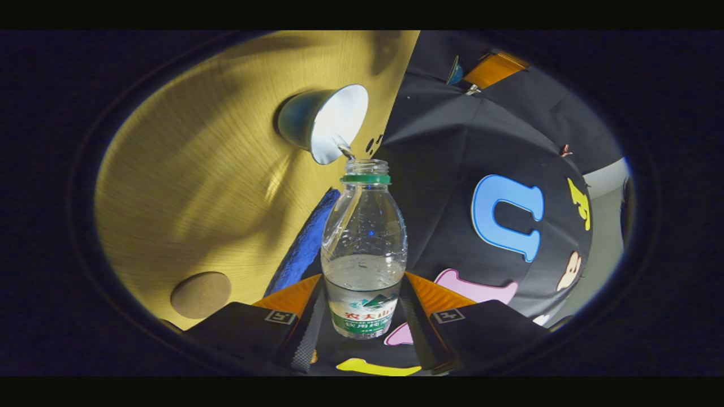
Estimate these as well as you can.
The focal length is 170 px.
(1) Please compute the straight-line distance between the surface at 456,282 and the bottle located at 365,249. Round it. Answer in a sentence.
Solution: The 3D distance between the surface at 456,282 and the bottle located at 365,249 comes to 16 inches.
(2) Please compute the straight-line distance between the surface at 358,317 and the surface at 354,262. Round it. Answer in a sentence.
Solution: The 3D distance between the surface at 358,317 and the surface at 354,262 comes to 2 inches.
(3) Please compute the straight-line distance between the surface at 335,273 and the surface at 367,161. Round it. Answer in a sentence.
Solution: The 3D distance between the surface at 335,273 and the surface at 367,161 comes to 4 inches.
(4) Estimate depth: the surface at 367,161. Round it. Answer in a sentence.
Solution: From where the picture was taken, the surface at 367,161 is about 4 inches away.
